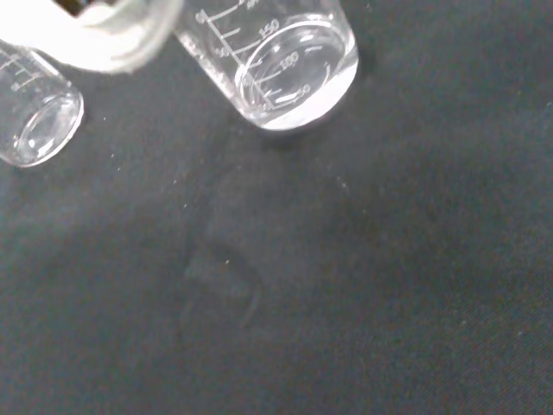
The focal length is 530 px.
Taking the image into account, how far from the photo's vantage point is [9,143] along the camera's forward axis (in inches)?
12.23

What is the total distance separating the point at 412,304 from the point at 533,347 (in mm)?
37

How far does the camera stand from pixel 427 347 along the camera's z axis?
168 mm

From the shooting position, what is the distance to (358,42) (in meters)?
0.248

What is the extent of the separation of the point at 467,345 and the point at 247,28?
0.132 m

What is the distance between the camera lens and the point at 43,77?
0.310m

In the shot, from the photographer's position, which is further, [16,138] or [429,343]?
[16,138]

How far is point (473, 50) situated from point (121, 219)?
179mm

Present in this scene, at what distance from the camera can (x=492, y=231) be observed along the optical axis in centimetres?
17.7

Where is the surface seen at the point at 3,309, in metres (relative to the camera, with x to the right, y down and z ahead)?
(-0.141, 0.052, 0.272)

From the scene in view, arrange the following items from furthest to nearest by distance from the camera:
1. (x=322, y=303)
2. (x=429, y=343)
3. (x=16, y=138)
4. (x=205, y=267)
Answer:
(x=16, y=138)
(x=205, y=267)
(x=322, y=303)
(x=429, y=343)

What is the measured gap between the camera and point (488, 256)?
173mm

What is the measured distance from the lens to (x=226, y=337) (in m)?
0.203

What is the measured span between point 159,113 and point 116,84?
5.4 centimetres

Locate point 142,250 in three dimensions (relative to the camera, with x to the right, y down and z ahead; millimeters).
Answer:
(-64, 20, 248)

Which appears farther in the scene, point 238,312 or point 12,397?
point 12,397

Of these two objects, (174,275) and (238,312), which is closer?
(238,312)

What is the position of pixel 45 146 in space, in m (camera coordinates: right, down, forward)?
(-0.139, -0.037, 0.318)

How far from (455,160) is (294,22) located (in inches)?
3.12

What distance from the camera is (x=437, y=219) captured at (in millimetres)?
188

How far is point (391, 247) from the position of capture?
0.190 m

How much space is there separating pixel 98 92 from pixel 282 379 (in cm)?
23.0

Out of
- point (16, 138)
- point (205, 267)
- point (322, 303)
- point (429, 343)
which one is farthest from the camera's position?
point (16, 138)
